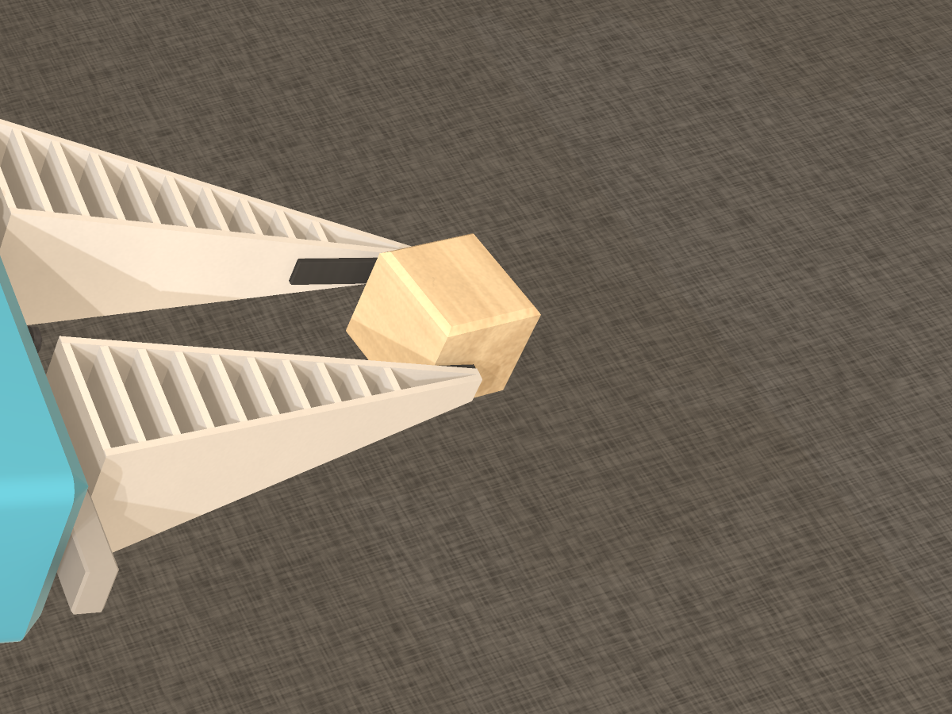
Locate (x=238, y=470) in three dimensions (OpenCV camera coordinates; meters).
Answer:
(-0.043, 0.021, 0.486)

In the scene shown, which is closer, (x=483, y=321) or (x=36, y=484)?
(x=36, y=484)

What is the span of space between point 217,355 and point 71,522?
0.05 metres

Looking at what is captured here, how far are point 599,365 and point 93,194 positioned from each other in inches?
44.74

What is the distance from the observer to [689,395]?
1618mm

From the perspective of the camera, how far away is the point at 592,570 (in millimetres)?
1507

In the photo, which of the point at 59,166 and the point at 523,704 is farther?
the point at 523,704

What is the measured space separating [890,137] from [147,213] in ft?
4.44

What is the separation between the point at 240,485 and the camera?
1.610 ft

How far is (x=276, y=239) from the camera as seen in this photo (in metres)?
0.52

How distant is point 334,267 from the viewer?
0.53m

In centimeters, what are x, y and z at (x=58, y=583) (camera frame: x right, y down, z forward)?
(-23.5, 12.7, 150.5)

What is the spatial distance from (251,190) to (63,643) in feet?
1.37

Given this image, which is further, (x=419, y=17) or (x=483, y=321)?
(x=419, y=17)

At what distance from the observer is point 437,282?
52.4 centimetres

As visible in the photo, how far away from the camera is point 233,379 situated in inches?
19.49

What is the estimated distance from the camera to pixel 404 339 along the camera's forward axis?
1.724 feet
